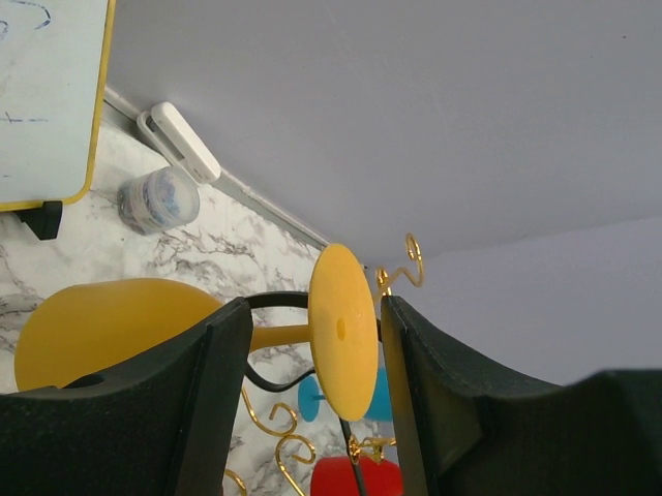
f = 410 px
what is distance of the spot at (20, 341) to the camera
Its depth is about 8.0 inches.
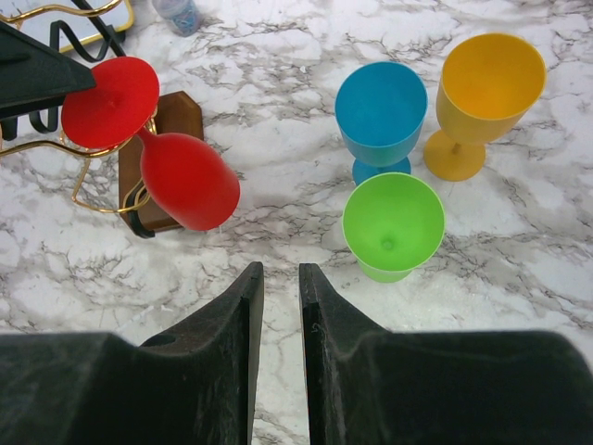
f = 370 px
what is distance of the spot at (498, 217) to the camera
Its depth is about 17.2 inches.
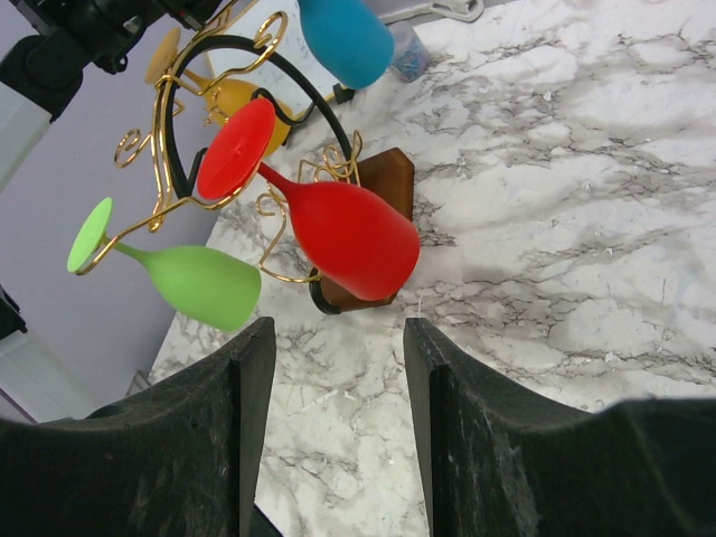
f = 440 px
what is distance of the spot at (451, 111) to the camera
Its depth is about 21.7 inches.
